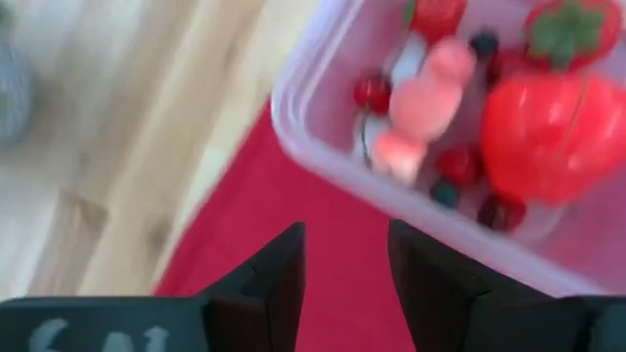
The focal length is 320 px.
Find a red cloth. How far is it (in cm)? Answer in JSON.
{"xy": [268, 195], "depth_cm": 18.7}
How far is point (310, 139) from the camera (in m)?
0.189
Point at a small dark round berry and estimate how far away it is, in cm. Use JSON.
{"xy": [483, 42], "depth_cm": 17.2}
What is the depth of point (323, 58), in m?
0.197
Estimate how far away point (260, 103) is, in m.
0.199
